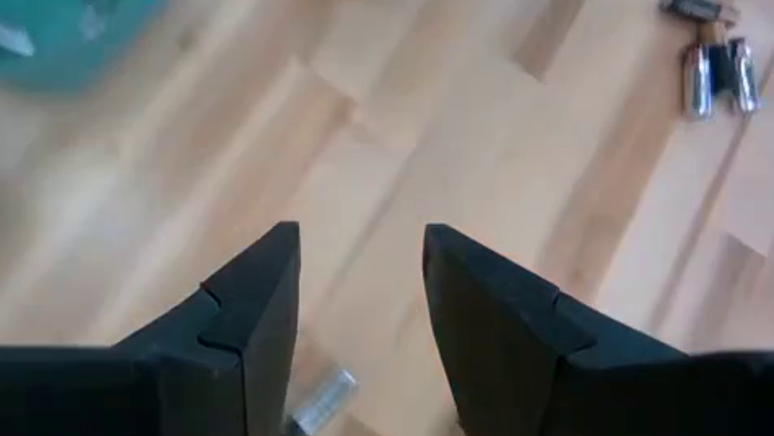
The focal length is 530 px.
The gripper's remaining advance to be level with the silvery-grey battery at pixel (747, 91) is 23.2 cm.
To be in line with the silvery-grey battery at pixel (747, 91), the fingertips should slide 26.4 cm right.
